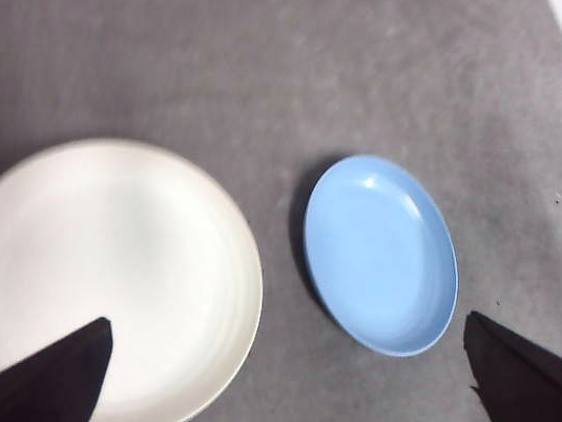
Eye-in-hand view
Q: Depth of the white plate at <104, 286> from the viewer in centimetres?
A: ~34.4cm
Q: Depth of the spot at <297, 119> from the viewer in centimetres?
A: ~49.6cm
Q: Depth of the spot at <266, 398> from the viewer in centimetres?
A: ~38.3cm
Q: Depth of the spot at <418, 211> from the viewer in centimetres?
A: ~53.8cm
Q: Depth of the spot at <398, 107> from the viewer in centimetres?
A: ~59.8cm
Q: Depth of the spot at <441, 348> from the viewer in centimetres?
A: ~50.8cm
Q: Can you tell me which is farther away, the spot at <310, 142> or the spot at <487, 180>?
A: The spot at <487, 180>
